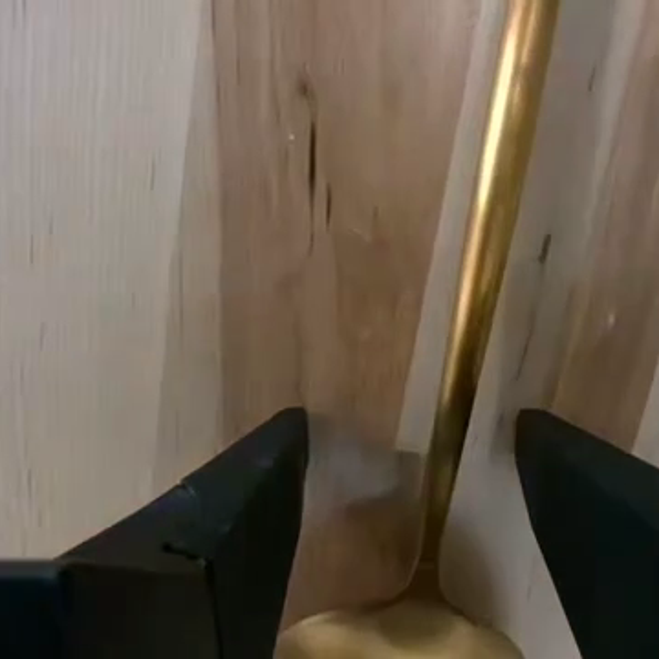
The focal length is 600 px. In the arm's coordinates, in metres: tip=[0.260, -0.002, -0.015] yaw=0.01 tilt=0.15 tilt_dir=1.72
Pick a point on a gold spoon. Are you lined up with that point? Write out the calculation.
Gold spoon: pixel (480, 291)
Going straight down, the gripper lands at: (419, 437)
Gap right in the image ≈ 0.009 m
Gap up in the image ≈ 0.028 m
Image right, in the arm's axes = (cos(yaw), sin(yaw)) = (cos(0.01), sin(0.01)) = (1.000, 0.010)
Image up, in the arm's axes = (-sin(yaw), cos(yaw)) = (-0.010, 1.000)
Move = gap right × image right + gap up × image up = 0.009 × (1.000, 0.010) + 0.028 × (-0.010, 1.000) = (0.009, 0.028) m
Target = tip + move = (0.260, -0.002) + (0.009, 0.028) = (0.269, 0.026) m
Distance to move = √(0.009² + 0.028²) = 0.029 m
Lined up (within 0.02 m)? 0.029 ≥ 0.02, so no
